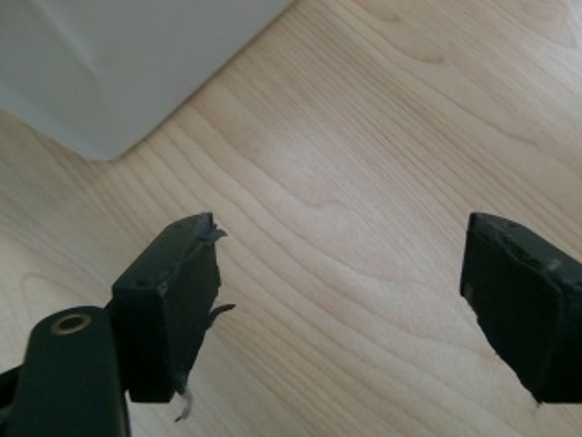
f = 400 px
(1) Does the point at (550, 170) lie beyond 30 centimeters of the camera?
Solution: no
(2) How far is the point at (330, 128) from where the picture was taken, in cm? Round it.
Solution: 20 centimeters
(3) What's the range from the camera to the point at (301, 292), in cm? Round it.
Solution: 18 centimeters
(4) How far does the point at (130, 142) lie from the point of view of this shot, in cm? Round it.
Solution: 19 centimeters
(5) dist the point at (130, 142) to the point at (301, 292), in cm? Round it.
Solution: 10 centimeters
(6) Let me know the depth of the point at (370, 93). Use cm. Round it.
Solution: 20 centimeters
